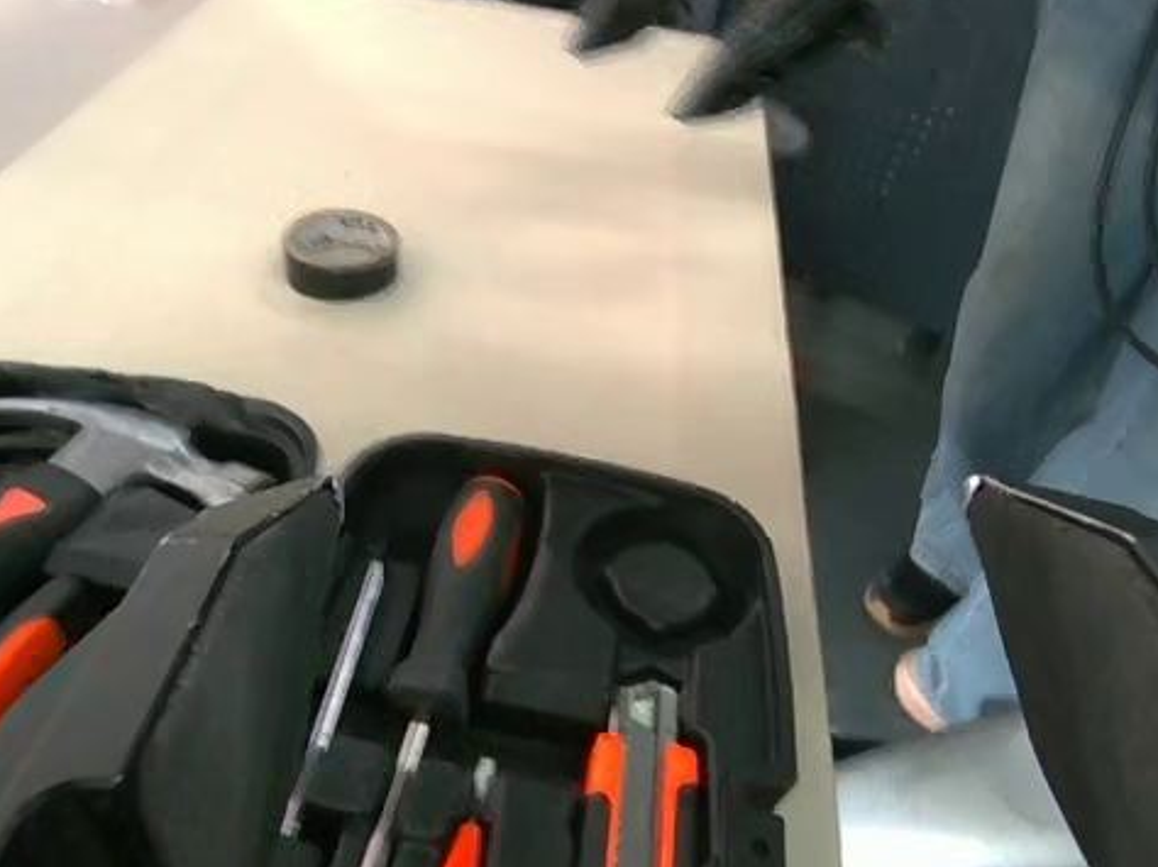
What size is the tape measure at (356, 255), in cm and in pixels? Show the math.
True span ≈ 4.7 cm
Edge pixels: (287, 255), (396, 255)
Span in the image = 396 − 287 = 109 px
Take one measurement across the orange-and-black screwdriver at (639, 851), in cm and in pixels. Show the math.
True span ≈ 2.8 cm
Edge pixels: (582, 844), (694, 858)
Span in the image = √((694 − 582)² + (858 − 844)²) = 113 px
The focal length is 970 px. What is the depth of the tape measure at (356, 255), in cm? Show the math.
Distance from the camera = focal length × true span ÷ span in the image = 970 × 4.7 ÷ 109 = 41.8 cm
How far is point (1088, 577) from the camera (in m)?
0.08
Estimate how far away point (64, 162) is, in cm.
47.2
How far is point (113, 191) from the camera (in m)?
0.46
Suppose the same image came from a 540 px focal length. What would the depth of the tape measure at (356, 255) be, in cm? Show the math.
Distance from the camera = focal length × true span ÷ span in the image = 540 × 4.7 ÷ 109 = 23.3 cm
